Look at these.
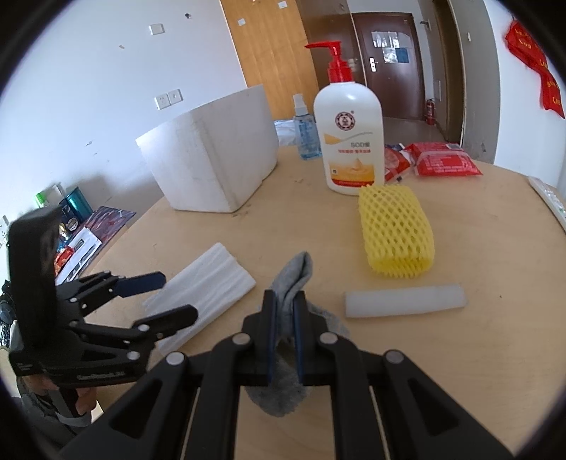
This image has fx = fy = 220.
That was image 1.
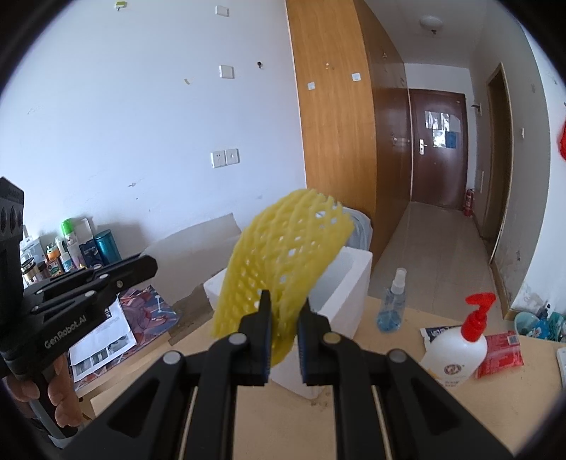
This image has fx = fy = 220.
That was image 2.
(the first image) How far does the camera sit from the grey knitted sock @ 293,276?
Roughly 124 millimetres
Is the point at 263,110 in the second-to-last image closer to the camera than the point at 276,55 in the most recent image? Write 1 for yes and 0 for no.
1
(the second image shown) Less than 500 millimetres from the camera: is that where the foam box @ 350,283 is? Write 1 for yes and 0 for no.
1
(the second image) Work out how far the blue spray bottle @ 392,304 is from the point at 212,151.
Roughly 1058 millimetres
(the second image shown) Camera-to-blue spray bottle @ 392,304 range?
Roughly 321 millimetres
